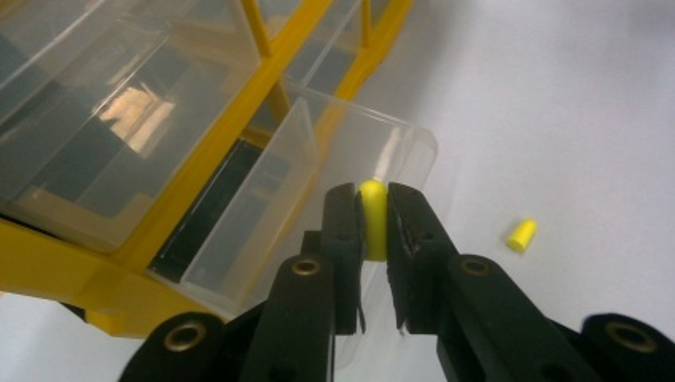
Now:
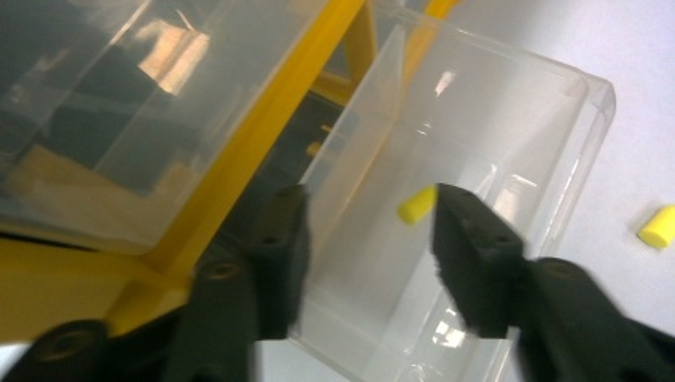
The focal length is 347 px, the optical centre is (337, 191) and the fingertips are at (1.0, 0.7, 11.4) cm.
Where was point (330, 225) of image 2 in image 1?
[266, 250]
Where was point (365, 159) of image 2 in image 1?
[294, 196]
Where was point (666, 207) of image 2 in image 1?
[525, 221]
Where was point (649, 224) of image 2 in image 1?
[512, 234]
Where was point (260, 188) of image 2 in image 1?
[200, 217]
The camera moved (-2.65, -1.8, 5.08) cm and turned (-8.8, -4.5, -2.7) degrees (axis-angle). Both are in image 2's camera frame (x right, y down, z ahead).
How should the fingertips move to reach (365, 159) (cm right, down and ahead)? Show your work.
In image 1: (294, 196)
Lens distortion: small
With the camera's turn undone = (294, 196) rotated by (8.8, 4.5, 2.7) degrees = (322, 141)
Shift in x = 322 − 365 = -43 px
Pixels from centre = 322 − 337 = -15 px
Depth = (focal length × move right − pixels from centre × move ahead) ÷ shift = (347 × (-2.65) − (-15) × 5.08) ÷ (-43) = (-919.55 − (-76.2)) ÷ (-43) = -843.35 ÷ (-43) = 19.6 cm
Right of the camera = (x − centre x) × depth ÷ focal length = (365 − 337) × 19.6 ÷ 347 = 1.6 cm
Down from the camera = (y − centre y) × depth ÷ focal length = (159 − 191) × 19.6 ÷ 347 = -1.8 cm
Offset = (right, down, depth) − fingertips = (1.6, -1.8, 19.6) − (1.0, 0.7, 11.4) = (0.6, -2.5, 8.2) cm
Between the fingers? no
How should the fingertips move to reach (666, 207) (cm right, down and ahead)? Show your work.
In image 1: (525, 221)
Lens distortion: small
With the camera's turn undone = (525, 221) rotated by (8.8, 4.5, 2.7) degrees = (561, 178)
Shift in x = 561 − 666 = -105 px
Pixels from centre = 561 − 337 = 224 px
Depth = (focal length × move right − pixels from centre × move ahead) ÷ shift = (347 × (-2.65) − 224 × 5.08) ÷ (-105) = (-919.55 − 1137.92) ÷ (-105) = -2057.47 ÷ (-105) = 19.6 cm
Right of the camera ≈ 18.8 cm
Down from the camera ≈ 0.9 cm
Offset = (right, down, depth) − fingertips = (18.8, 0.9, 19.6) − (1.0, 0.7, 11.4) = (17.8, 0.2, 8.2) cm
Between the fingers? no
